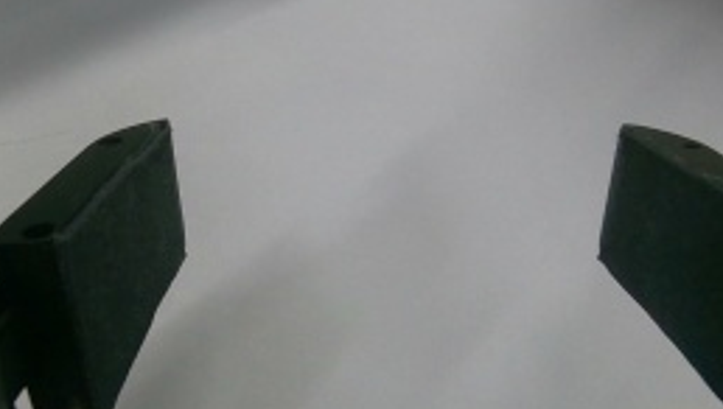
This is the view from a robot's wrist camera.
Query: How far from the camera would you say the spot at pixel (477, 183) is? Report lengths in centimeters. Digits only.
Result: 16
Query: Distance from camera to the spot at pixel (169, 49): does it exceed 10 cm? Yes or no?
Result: yes
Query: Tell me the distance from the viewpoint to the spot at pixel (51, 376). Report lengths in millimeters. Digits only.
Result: 71
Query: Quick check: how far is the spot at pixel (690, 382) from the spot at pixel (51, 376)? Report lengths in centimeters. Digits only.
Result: 14
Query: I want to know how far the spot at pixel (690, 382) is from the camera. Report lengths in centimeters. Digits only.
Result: 15
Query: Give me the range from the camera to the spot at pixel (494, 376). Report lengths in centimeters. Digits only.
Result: 14
